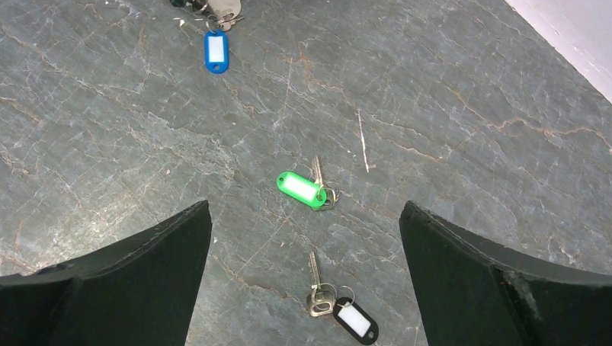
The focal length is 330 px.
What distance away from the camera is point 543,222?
13.93 inches

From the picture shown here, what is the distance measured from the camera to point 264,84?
331mm

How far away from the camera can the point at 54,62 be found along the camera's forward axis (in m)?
0.29

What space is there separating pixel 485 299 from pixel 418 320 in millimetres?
250

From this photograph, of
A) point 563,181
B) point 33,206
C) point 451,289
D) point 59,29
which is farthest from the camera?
point 563,181

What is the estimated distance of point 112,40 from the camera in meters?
0.31

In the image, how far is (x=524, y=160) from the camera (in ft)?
1.22

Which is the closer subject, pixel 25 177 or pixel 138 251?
pixel 138 251

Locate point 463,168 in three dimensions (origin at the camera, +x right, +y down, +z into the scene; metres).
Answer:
(0.170, -0.005, 0.352)

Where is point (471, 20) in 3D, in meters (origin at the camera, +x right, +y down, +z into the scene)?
(0.212, -0.195, 0.416)

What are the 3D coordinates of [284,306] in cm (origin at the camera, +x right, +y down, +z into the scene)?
(-1.8, 11.2, 27.7)

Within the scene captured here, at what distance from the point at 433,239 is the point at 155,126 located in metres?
0.27

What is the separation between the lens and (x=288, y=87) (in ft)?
1.10

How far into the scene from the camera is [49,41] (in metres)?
0.30

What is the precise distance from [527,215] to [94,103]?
1.460 ft

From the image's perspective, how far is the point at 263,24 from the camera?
35.1cm

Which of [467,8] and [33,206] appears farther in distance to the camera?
[467,8]

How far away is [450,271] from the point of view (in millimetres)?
97

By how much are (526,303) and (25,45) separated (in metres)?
0.40

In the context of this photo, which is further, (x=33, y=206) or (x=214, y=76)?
(x=214, y=76)

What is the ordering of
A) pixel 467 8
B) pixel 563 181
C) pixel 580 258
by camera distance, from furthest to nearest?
pixel 467 8 > pixel 563 181 > pixel 580 258

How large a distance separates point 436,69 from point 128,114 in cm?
33.1

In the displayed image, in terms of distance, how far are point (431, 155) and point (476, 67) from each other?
140mm
